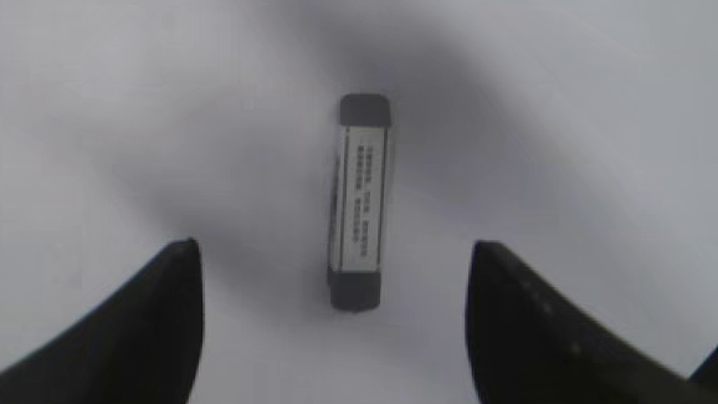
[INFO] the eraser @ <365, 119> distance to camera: 7 inches
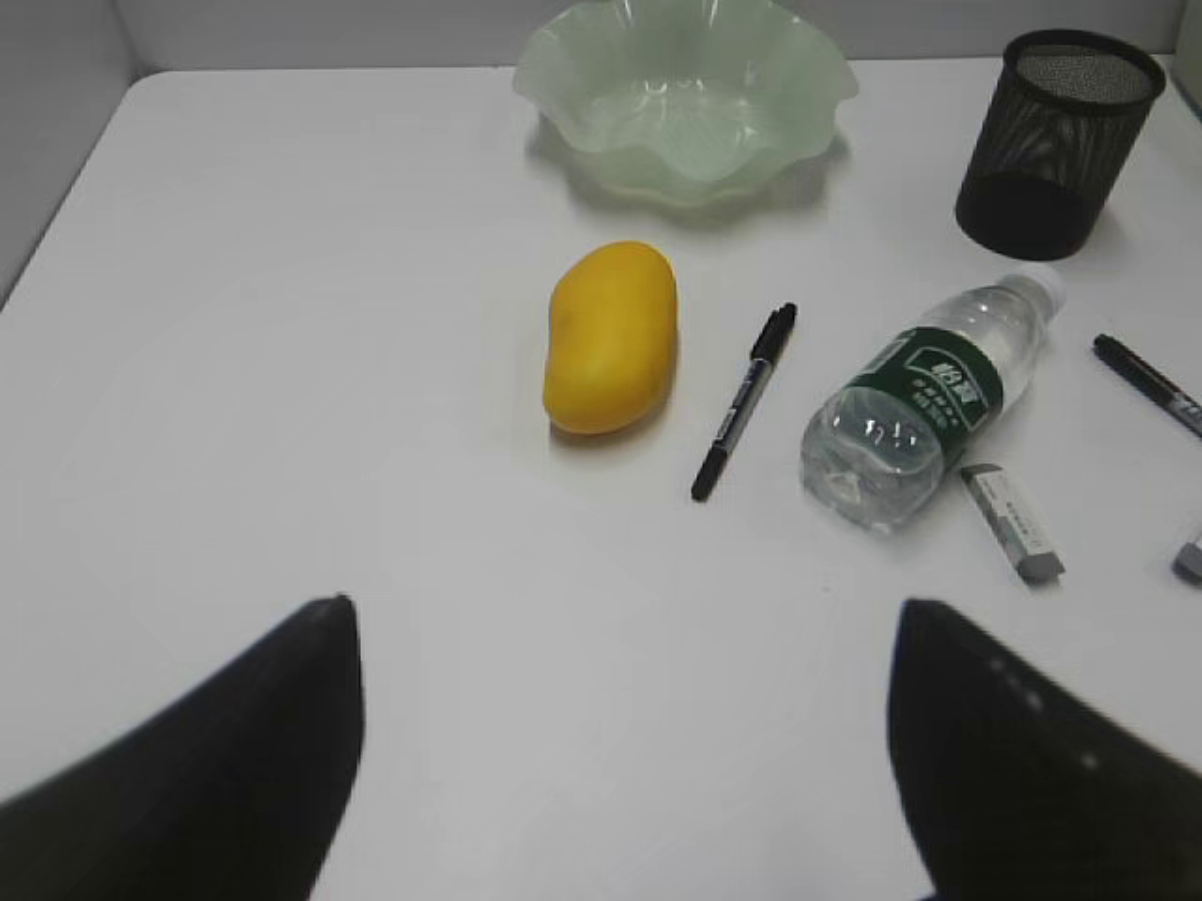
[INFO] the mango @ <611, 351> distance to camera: 17 inches
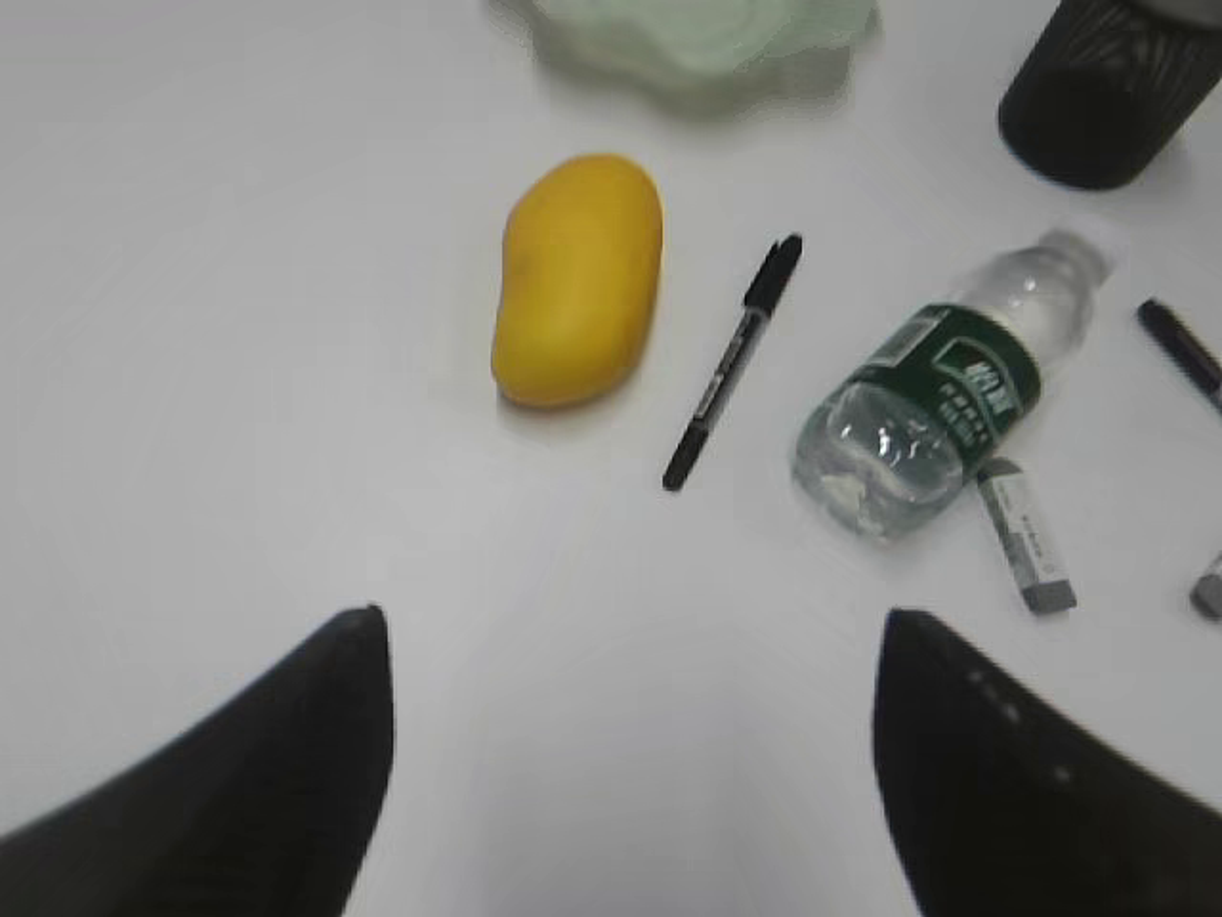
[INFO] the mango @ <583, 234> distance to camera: 14 inches
